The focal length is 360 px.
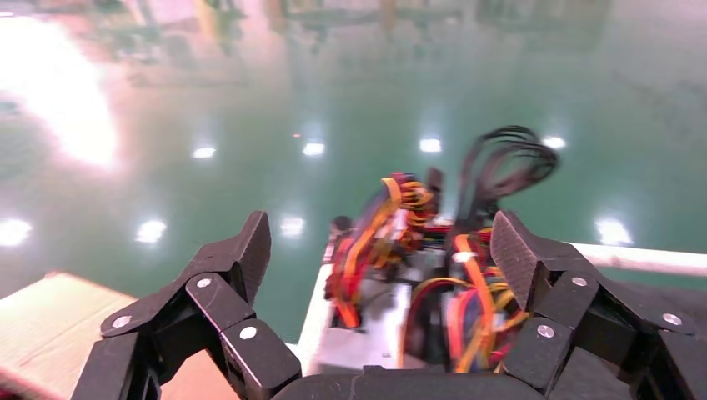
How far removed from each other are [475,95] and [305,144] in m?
0.348

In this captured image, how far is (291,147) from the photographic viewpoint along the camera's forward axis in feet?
2.146

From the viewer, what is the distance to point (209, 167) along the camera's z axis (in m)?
0.638

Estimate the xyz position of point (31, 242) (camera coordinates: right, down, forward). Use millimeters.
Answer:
(-484, 56, 536)

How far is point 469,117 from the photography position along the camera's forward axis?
0.665 metres

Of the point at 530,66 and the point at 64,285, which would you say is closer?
the point at 64,285

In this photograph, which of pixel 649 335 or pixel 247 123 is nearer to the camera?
pixel 649 335

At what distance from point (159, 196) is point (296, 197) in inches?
9.17

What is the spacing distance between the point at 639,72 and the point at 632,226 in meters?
0.433

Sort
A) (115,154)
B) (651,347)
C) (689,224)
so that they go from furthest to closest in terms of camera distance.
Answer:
(115,154)
(689,224)
(651,347)

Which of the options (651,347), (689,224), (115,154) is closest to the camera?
(651,347)

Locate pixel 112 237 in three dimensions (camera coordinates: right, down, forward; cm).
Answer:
(-36.5, 5.1, 54.1)

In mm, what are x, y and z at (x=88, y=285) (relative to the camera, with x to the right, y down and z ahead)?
(-355, 108, 479)

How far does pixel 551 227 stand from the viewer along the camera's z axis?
476mm

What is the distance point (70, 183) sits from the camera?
24.65 inches

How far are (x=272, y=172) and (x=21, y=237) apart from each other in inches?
15.10

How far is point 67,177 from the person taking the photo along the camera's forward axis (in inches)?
25.03

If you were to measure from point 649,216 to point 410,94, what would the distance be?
44.9 centimetres

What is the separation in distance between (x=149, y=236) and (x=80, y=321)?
14.5cm

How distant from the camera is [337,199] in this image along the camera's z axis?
0.559m

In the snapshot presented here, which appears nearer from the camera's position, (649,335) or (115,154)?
(649,335)

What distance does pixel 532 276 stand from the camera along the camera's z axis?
0.115 m

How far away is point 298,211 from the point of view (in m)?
0.551
